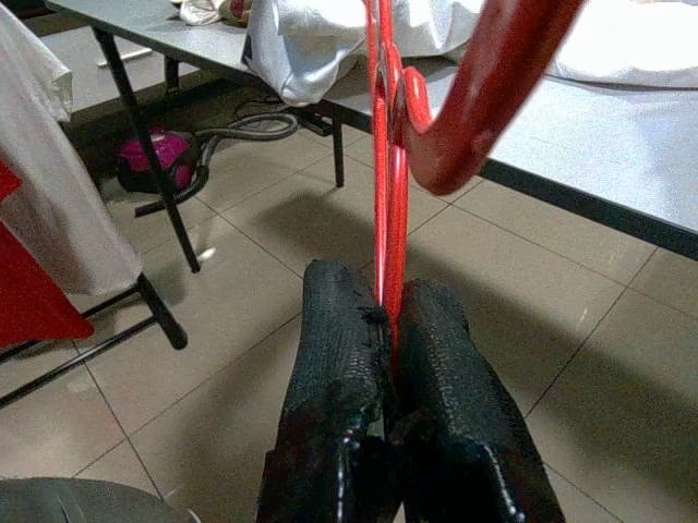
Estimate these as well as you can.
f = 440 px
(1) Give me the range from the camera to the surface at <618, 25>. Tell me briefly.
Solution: The depth of the surface at <618, 25> is 355 mm.
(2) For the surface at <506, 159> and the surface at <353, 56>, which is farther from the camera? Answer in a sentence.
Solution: Between the surface at <506, 159> and the surface at <353, 56>, the object deeper in the scene is the surface at <353, 56>.
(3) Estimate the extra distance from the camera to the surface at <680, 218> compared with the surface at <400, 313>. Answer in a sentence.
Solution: Measured from the camera, the surface at <680, 218> sits behind the surface at <400, 313> by 158 mm.
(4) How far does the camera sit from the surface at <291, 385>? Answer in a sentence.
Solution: From the viewpoint of this photo, the surface at <291, 385> is 64 mm away.
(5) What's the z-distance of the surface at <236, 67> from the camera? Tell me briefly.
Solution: The depth of the surface at <236, 67> is 463 mm.
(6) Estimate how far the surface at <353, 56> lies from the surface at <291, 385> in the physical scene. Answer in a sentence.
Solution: Between the surface at <291, 385> and the surface at <353, 56>, the distance is 325 mm.
